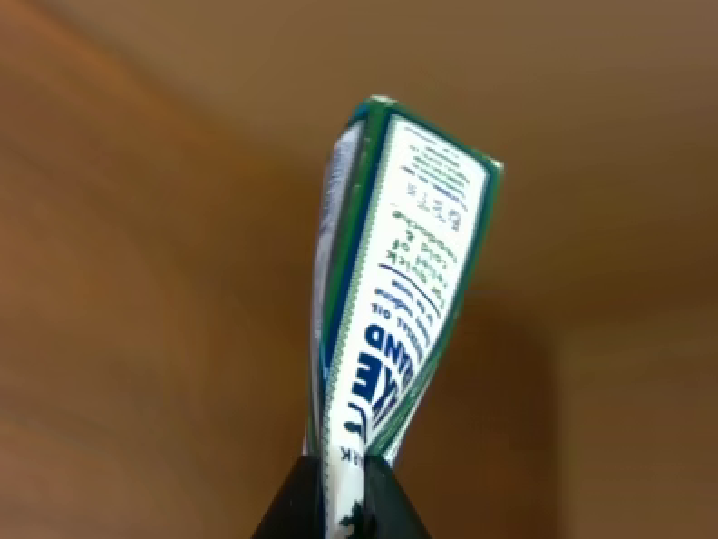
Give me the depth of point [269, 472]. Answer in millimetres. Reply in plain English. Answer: The z-distance from the camera to point [269, 472] is 372 mm.
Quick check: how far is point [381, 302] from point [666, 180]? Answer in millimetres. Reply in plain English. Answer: From point [381, 302] to point [666, 180] it is 432 mm.
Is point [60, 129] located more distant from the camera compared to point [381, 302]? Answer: yes
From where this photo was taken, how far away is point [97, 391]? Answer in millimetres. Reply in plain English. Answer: The distance from the camera to point [97, 391] is 311 mm.
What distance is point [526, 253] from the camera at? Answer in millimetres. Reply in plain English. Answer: Relative to the camera, point [526, 253] sits at a depth of 568 mm.
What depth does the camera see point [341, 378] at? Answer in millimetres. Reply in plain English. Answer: Relative to the camera, point [341, 378] sits at a depth of 88 mm.
